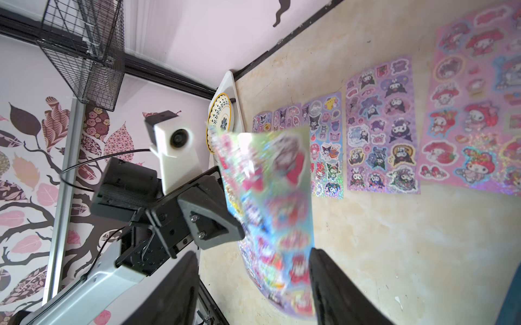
<question>From the wrist camera, does the sticker sheet at (380, 120) show up left or right of the gripper?</question>
<answer>Right</answer>
<question>wrist cam says up or down from the gripper's centerline for the sticker sheet at (380, 120)?</question>
<answer>Up</answer>
<question>Suppose you drive the end effector forward by 300 mm. Would you still come up short of the sticker sheet at (380, 120)? True or false?</question>
<answer>False</answer>
